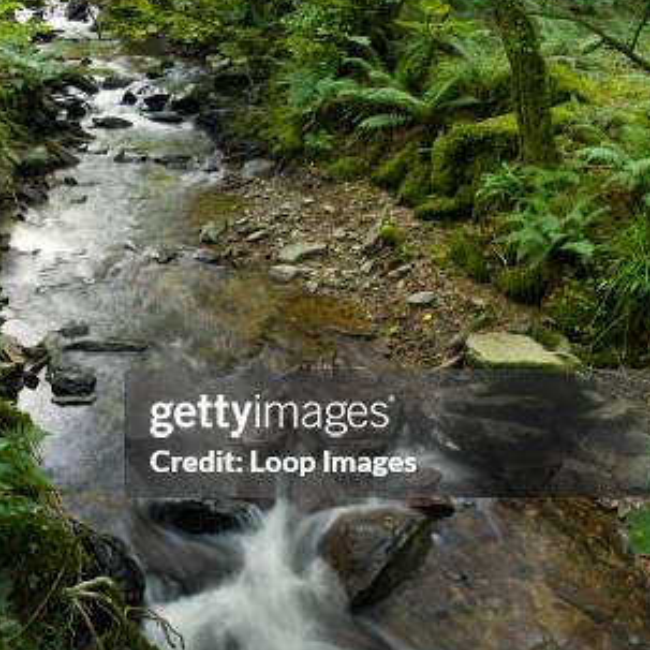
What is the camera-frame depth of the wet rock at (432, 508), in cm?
489.8
